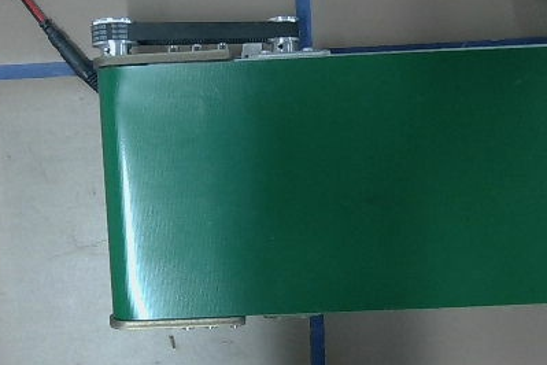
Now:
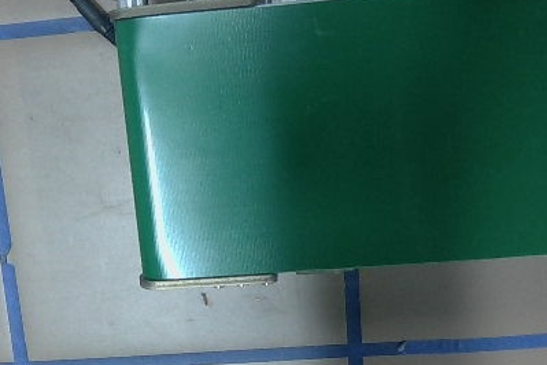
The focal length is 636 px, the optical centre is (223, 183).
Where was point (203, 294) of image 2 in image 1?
[171, 336]
